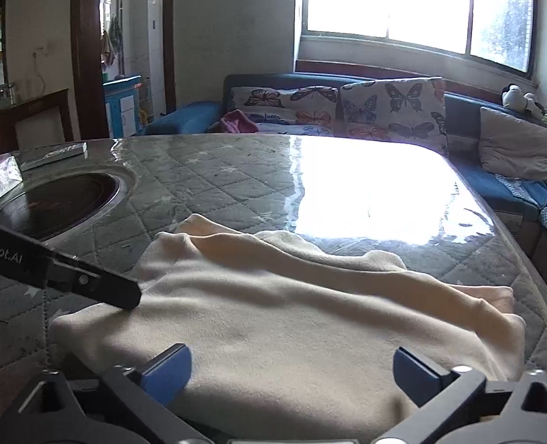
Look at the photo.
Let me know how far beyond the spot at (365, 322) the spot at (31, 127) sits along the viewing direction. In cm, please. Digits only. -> 203.0
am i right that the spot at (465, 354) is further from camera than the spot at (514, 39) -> nope
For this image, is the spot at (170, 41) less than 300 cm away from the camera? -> yep
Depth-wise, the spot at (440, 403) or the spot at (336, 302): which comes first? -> spot at (440, 403)
